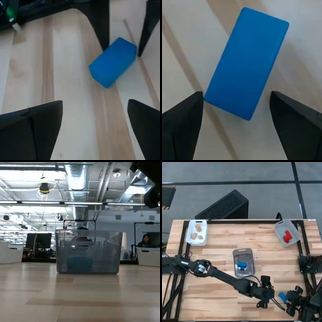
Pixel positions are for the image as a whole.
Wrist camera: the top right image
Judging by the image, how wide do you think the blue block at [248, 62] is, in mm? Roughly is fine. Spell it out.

Thirty-three millimetres

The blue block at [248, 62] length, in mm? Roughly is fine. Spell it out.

Sixty-nine millimetres

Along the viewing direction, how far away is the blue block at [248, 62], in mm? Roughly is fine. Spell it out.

One hundred seven millimetres

